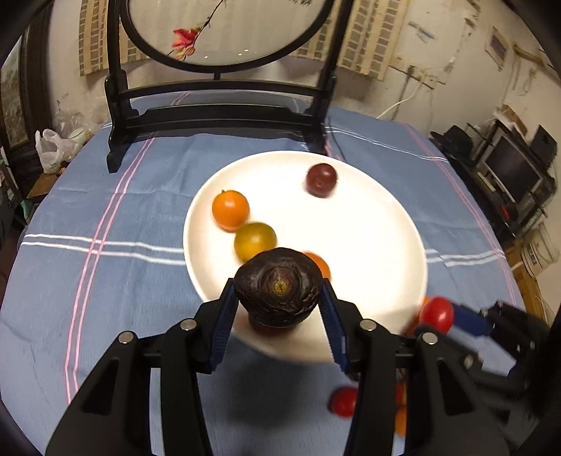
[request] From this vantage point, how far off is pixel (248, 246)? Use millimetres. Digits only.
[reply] 177
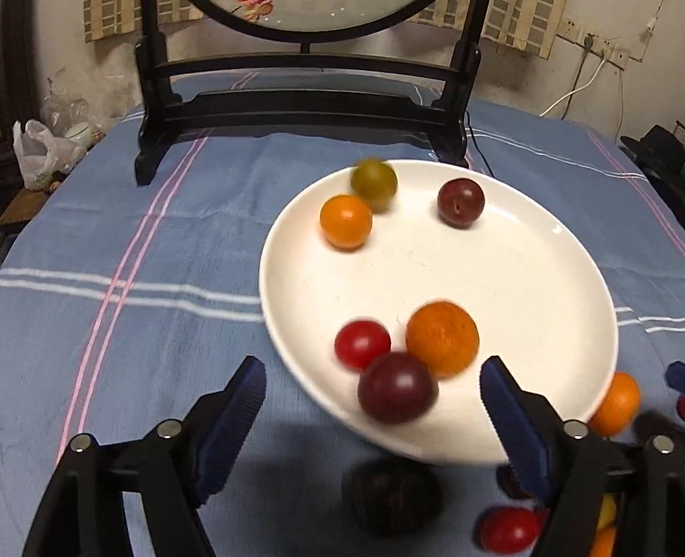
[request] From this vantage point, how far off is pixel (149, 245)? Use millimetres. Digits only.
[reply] 241
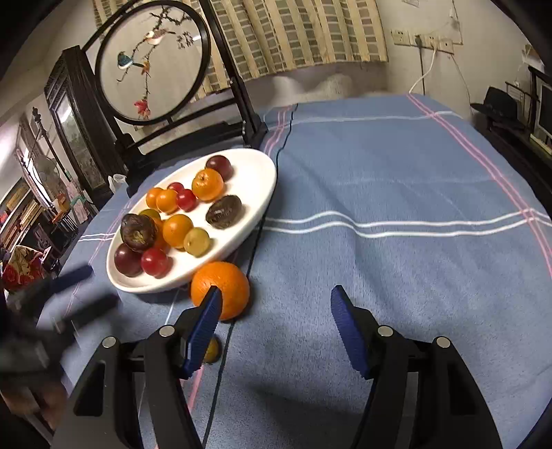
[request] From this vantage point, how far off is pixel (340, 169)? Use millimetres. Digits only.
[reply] 258
